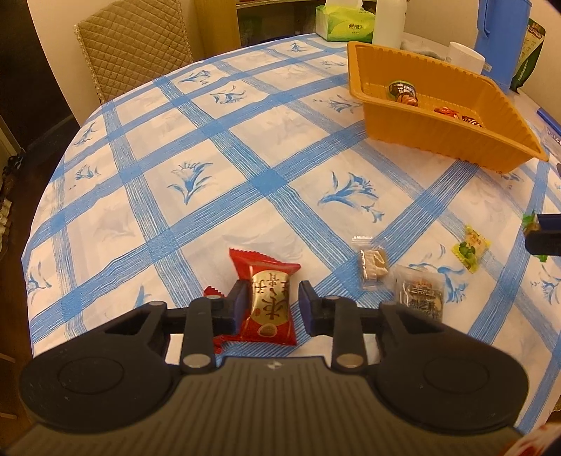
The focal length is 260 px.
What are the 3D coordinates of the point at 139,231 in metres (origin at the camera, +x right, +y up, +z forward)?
(-0.128, -0.009, 0.224)

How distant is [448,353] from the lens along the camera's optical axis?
5.3 cm

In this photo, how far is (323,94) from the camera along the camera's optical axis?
0.342 meters

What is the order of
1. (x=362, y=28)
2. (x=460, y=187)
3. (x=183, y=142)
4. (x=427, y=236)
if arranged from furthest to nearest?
(x=362, y=28) > (x=183, y=142) > (x=460, y=187) > (x=427, y=236)

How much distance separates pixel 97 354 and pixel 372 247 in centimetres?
18.6

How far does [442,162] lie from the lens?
257 mm

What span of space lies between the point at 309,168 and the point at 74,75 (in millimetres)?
1241

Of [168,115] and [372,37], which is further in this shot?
[372,37]

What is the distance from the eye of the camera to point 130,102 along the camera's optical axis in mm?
381

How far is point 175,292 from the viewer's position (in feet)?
0.624

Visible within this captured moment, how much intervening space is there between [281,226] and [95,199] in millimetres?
218

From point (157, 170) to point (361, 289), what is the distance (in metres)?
0.240

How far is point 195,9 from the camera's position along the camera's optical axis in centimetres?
89.8

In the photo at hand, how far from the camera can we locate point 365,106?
0.235m

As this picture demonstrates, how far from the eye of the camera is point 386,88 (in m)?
0.354

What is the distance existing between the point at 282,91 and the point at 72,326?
390mm

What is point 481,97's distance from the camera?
1.000 feet

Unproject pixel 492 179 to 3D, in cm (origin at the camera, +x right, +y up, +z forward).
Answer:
(27.5, 5.3, 24.1)

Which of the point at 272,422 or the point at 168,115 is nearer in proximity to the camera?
the point at 272,422

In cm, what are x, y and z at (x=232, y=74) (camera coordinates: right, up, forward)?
(-7.3, 25.8, 40.1)

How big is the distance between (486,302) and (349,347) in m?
0.195

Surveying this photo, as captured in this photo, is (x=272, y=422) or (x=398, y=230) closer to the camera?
(x=272, y=422)

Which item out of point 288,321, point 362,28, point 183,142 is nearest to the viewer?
point 288,321
